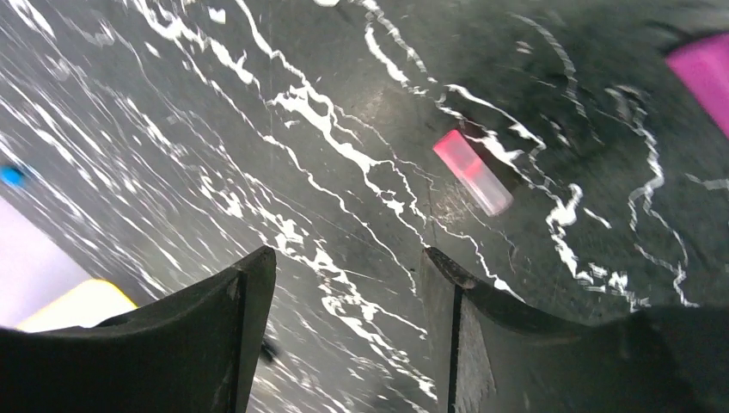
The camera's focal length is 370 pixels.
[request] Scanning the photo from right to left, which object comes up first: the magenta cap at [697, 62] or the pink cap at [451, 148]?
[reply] The magenta cap.
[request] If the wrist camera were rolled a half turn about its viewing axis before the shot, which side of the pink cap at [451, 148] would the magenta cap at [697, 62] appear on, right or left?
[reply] Left.
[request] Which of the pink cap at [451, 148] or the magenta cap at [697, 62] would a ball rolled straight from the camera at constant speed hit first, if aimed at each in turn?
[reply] The magenta cap.
